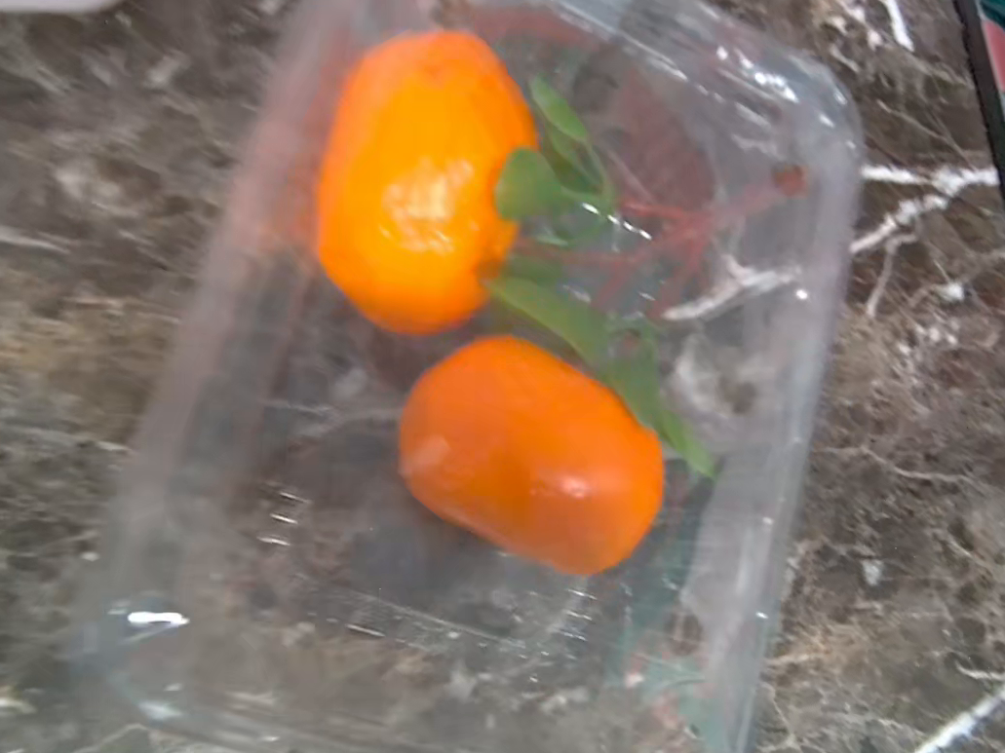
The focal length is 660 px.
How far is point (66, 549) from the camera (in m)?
0.17
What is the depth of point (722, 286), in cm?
22.6
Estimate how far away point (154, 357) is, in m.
0.18
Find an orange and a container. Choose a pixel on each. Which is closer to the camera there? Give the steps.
Orange: at (431, 122), depth ≈ 14.9 cm
Container: at (301, 621), depth ≈ 18.1 cm
Comparison: 14.9 < 18.1
Closer to the camera: orange
